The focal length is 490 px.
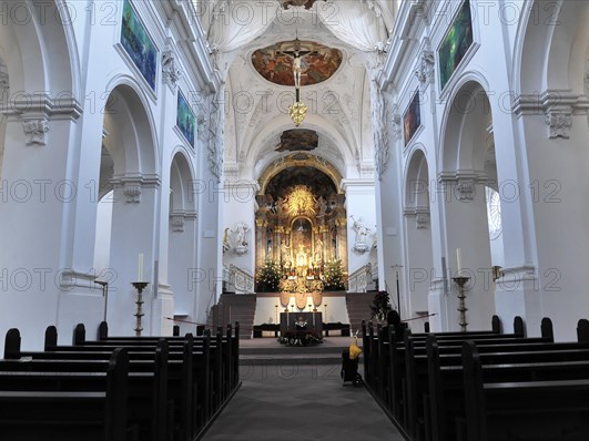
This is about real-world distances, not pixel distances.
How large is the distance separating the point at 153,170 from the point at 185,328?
436cm

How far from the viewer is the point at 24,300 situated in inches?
214

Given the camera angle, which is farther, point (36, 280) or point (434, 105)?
point (434, 105)

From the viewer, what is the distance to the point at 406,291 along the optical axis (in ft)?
40.3

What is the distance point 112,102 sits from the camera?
27.9ft

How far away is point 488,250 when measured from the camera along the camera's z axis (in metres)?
8.98

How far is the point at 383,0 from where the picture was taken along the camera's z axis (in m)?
13.4

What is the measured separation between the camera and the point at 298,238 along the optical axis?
27312 mm

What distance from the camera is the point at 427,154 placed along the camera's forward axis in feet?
33.7

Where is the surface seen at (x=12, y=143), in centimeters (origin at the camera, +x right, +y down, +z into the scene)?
(-335, -92, 580)

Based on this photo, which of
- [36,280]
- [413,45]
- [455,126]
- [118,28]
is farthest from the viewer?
[413,45]

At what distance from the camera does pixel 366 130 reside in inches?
836

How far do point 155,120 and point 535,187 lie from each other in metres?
6.69

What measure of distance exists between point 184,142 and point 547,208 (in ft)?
26.7

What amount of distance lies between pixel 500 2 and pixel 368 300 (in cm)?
1292

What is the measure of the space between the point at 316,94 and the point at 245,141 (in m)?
3.81

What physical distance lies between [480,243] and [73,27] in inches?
291

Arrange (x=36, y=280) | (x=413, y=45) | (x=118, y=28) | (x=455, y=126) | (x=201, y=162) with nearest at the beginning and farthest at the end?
(x=36, y=280)
(x=118, y=28)
(x=455, y=126)
(x=413, y=45)
(x=201, y=162)

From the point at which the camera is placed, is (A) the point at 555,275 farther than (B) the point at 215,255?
No

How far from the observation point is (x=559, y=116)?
5.90 metres

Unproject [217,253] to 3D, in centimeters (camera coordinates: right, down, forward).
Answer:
(-218, 93, 1387)

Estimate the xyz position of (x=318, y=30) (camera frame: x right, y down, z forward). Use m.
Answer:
(0.80, -6.26, 16.04)

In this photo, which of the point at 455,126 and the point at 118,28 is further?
the point at 455,126
